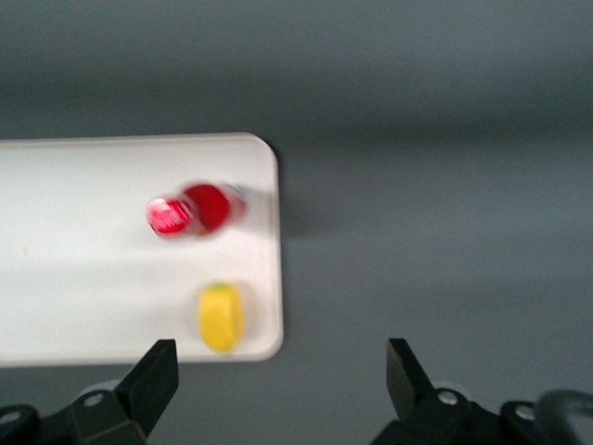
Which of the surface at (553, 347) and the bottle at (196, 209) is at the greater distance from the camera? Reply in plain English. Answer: For the surface at (553, 347) versus the bottle at (196, 209), the deeper object is the surface at (553, 347).
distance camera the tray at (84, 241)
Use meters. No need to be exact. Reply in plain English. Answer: The tray at (84, 241) is at a depth of 0.42 meters.
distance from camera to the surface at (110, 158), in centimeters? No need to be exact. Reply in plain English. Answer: The range from the camera to the surface at (110, 158) is 42 centimeters.
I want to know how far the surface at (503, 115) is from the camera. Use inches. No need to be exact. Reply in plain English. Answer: From the lens, the surface at (503, 115) is about 17 inches away.
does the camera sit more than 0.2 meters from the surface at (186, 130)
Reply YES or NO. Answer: YES.
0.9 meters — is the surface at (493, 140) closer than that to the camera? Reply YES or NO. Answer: YES.
